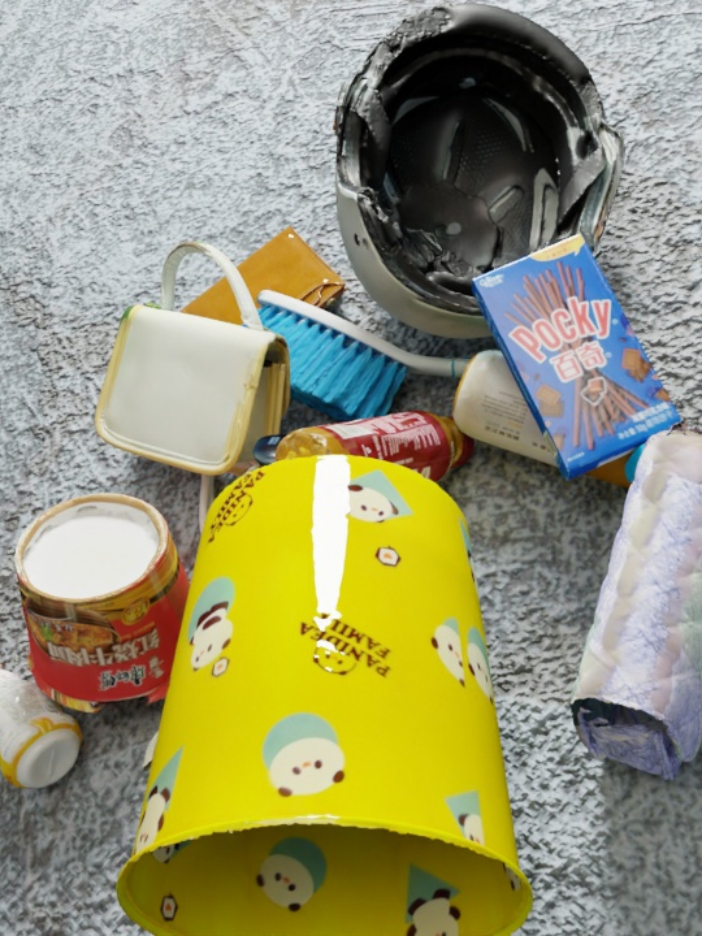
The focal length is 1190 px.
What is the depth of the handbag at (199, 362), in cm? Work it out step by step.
Endpoints: (219, 250), (154, 460)
Real span: about 17.7 cm
Span in pixels = sqrt((219 - 154)^2 + (460 - 250)^2) = 220 px
Distance = focal length * real span / span in pixels = 1190 * 17.7 / 220 = 95.7 cm
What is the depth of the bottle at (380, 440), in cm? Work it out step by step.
Endpoints: (262, 439), (468, 459)
Real span: about 14.9 cm
Span in pixels = sqrt((468 - 262)^2 + (459 - 439)^2) = 207 px
Distance = focal length * real span / span in pixels = 1190 * 14.9 / 207 = 85.7 cm
